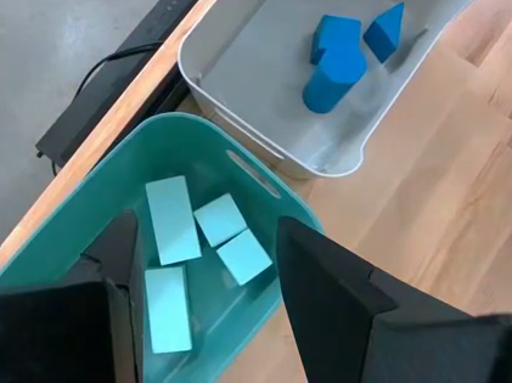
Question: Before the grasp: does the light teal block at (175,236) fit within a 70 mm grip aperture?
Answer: Yes.

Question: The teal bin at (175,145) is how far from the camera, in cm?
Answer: 28.4

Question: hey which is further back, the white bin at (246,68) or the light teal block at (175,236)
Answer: white bin

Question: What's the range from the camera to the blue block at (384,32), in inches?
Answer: 11.8

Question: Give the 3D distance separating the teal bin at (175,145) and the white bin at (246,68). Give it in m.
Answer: 0.097

